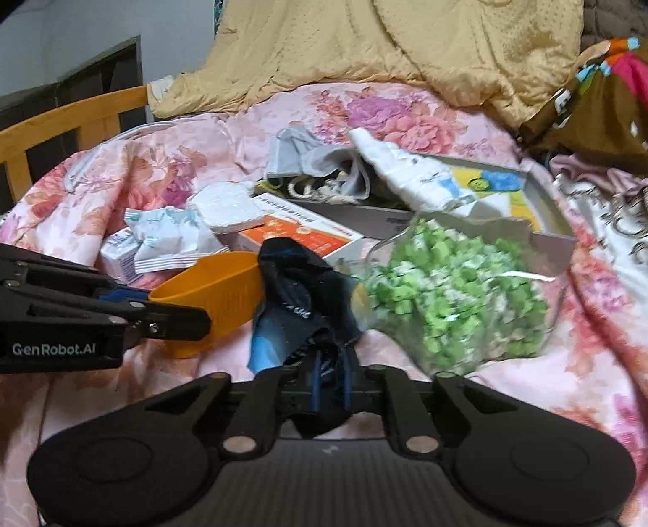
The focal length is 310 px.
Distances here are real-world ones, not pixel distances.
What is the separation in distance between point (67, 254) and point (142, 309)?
17.4 cm

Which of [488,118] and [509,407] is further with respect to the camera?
[488,118]

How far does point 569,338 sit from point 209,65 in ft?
3.788

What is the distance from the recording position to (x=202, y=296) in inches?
6.54

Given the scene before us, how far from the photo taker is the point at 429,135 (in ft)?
1.854

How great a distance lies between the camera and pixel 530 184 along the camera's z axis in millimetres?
401

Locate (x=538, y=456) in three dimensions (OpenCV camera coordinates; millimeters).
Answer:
(42, 37, 41)

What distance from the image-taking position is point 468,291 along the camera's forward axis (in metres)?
0.185

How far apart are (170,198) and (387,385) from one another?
14.28 inches

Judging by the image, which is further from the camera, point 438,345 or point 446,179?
point 446,179

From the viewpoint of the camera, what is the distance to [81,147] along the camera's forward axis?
47.8 cm

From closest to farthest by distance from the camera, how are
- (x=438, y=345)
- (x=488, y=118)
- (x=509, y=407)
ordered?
(x=509, y=407), (x=438, y=345), (x=488, y=118)

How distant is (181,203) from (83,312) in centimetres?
31.2

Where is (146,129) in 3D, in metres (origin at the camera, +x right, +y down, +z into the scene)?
(-0.320, -0.246, 0.460)

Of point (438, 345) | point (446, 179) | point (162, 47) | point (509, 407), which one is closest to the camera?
point (509, 407)

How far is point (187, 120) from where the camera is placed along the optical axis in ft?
1.824

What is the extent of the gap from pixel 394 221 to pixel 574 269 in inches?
7.96

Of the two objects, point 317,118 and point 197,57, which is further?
point 197,57

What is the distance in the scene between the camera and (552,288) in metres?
0.165

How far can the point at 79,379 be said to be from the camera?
140 mm

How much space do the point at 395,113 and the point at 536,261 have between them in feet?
1.711

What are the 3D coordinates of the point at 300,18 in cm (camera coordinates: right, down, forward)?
(-7.2, -71.9, 70.2)

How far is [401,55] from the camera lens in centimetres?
64.2
